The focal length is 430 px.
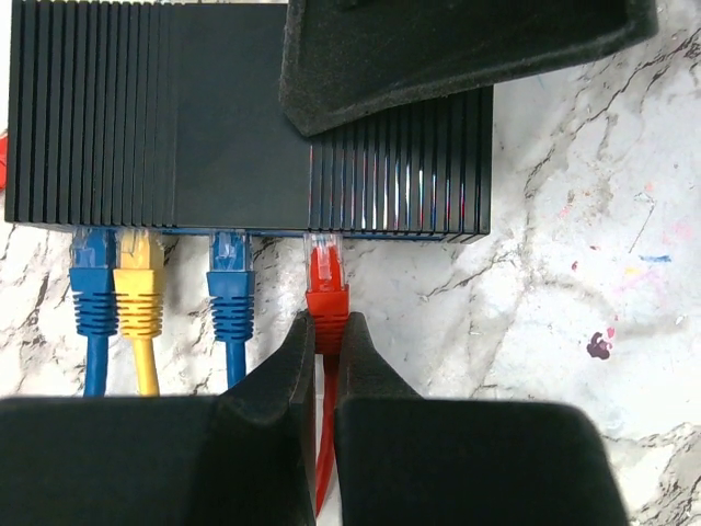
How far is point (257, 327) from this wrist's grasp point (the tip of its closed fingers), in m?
0.029

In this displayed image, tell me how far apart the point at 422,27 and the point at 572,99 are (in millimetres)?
90

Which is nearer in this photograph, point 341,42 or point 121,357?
point 341,42

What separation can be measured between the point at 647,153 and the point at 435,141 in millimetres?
81

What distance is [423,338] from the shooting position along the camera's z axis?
15.3 cm

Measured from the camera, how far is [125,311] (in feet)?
0.432

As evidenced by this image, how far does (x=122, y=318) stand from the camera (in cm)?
13.3

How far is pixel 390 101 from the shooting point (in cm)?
9.4

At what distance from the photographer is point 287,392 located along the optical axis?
3.17 inches

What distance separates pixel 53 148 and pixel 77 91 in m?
0.017

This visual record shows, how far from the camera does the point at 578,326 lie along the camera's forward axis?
0.493 feet

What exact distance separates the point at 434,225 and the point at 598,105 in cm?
7.7

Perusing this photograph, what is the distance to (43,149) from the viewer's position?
121mm

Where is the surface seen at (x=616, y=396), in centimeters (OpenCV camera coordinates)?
(9.3, 4.6, 15.2)

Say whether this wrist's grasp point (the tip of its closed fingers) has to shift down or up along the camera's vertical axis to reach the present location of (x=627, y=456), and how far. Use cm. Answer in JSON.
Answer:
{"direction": "down", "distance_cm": 4.9}

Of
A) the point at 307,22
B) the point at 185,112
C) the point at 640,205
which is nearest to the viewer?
the point at 307,22

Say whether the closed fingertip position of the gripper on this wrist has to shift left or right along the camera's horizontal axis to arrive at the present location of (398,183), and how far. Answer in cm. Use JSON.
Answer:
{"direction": "right", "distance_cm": 1.9}

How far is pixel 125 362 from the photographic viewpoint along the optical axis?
158 millimetres

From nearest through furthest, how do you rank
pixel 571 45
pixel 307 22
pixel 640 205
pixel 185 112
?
1. pixel 571 45
2. pixel 307 22
3. pixel 185 112
4. pixel 640 205

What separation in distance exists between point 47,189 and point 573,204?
16.6 centimetres

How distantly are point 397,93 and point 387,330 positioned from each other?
0.281 feet

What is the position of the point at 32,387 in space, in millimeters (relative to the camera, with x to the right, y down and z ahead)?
(-122, 45, 160)

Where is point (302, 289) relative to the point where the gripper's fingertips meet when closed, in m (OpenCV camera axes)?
(-0.012, -0.011, 0.004)

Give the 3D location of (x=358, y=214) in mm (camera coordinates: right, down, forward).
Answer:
(1, -15, 122)

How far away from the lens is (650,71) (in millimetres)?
143

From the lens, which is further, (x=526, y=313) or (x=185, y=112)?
(x=526, y=313)
